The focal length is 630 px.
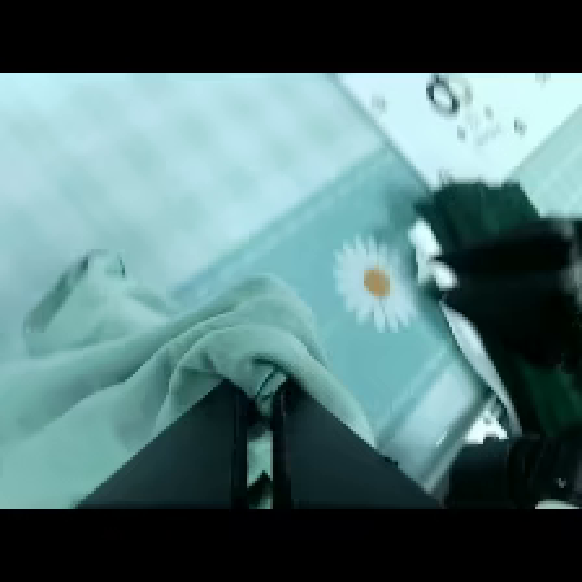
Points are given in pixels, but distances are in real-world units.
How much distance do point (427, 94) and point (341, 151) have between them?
0.710 feet

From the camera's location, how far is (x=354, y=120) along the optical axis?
796 millimetres

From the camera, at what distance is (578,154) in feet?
3.335

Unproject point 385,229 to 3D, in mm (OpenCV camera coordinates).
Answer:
(137, -85, 748)

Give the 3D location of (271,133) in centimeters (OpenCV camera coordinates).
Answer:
(0.0, -19.3, 72.1)

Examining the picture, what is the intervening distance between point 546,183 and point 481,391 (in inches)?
15.60

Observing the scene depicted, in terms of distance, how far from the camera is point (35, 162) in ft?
1.871

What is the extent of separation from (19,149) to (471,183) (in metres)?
0.538

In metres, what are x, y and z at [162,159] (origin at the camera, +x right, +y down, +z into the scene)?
(-0.111, -0.144, 0.637)

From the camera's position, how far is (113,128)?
2.042 ft

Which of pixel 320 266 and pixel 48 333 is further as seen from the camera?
pixel 320 266

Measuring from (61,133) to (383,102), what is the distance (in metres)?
0.439

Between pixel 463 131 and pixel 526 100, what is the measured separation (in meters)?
0.190

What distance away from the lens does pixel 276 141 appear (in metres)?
0.720

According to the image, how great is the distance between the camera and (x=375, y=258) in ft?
2.371

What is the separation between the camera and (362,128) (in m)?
0.797

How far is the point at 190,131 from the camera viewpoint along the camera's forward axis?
0.667 metres

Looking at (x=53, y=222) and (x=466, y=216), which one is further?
(x=466, y=216)

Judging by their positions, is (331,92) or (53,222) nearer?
(53,222)

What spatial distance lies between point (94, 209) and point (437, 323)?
40.4cm

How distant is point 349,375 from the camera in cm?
64.3
